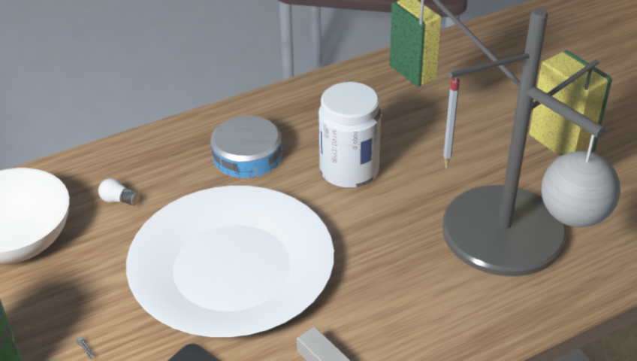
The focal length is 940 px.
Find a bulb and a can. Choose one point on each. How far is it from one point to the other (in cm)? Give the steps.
Bulb: at (117, 192), depth ≈ 107.6 cm
Can: at (246, 147), depth ≈ 111.3 cm
Difference in the image plane ≈ 15.5 cm
Depth difference = 111.3 - 107.6 = 3.7 cm
Distance = √(difference in the image plane² + depth difference²) = √(15.5² + 3.7²) = 15.9 cm
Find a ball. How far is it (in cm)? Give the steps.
Position in the image: (581, 189)
Edges: (541, 189), (620, 189)
Size in the image = 620 - 541 = 79 px
Real size ≈ 7.2 cm
Depth = focal length · real size / size in the image = 940 · 7.2 / 79 = 85.7 cm
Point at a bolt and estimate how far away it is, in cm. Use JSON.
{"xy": [85, 347], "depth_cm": 93.1}
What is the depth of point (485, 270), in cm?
100.0
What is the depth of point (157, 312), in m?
0.946
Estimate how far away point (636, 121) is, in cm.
119.5
